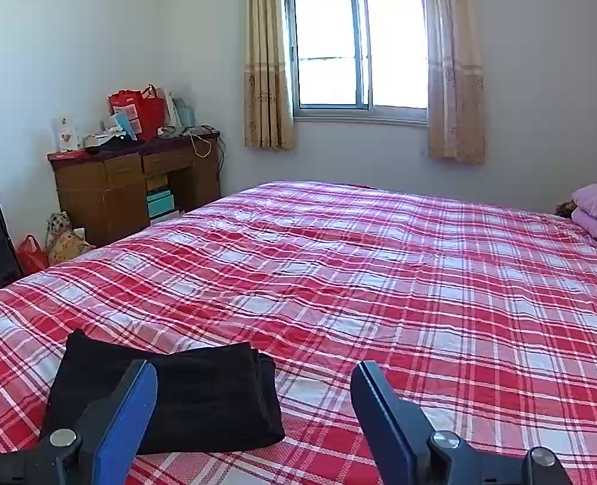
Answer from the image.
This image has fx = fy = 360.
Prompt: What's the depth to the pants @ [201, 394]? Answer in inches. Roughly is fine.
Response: 15 inches

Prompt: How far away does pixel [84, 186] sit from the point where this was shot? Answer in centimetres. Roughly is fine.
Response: 188 centimetres

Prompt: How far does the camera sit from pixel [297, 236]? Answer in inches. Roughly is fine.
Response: 38 inches

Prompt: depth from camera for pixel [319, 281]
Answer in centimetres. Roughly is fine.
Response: 71 centimetres

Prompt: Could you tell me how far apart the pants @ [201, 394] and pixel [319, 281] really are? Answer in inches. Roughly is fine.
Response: 15 inches

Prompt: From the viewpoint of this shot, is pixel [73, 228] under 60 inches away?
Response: no

